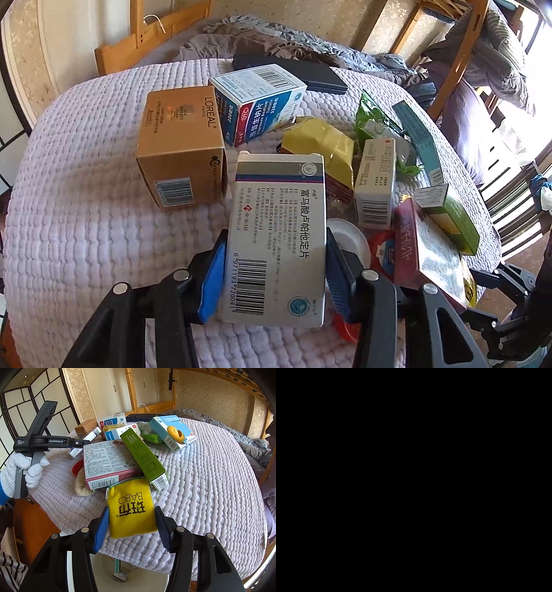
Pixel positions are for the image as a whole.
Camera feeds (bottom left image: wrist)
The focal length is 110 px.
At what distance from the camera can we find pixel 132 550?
10.6 centimetres

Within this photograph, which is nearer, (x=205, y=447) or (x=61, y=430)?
(x=205, y=447)

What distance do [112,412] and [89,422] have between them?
149.0 cm

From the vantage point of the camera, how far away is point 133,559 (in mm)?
104

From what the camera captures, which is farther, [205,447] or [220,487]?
[205,447]

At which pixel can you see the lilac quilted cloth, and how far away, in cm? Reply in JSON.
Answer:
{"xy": [207, 480], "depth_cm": 14.4}

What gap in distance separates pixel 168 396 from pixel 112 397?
133.8 cm

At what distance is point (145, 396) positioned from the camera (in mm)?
1584

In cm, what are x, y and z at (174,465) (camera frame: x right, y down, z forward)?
(7.3, -3.2, 17.3)

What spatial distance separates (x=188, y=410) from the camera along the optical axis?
1.385m

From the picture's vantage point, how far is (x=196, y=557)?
0.083m

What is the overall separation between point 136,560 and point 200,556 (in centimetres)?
7.7

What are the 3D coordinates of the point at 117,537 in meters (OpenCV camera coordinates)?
(-0.016, 0.057, 0.102)

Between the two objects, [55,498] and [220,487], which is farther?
[55,498]

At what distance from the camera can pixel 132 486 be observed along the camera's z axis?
13.0 cm

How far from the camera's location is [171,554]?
9.3 centimetres

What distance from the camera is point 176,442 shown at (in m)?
0.160

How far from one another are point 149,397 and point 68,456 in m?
2.287
